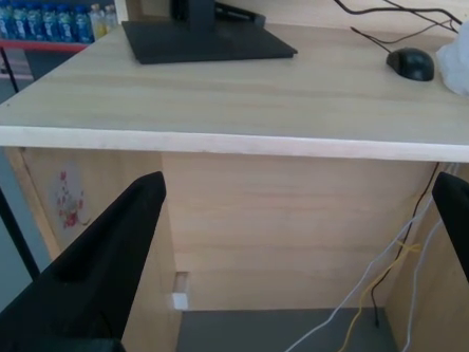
Prompt: Distance between the black mouse near column 411, row 62 and the bottle near column 50, row 22 please
I need it in cm. Return JSON.
Response: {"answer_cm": 159.6}

Prompt: How long would the black mouse be if I held it up to a ruler? I need it in cm. Return JSON.
Response: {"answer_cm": 7.0}

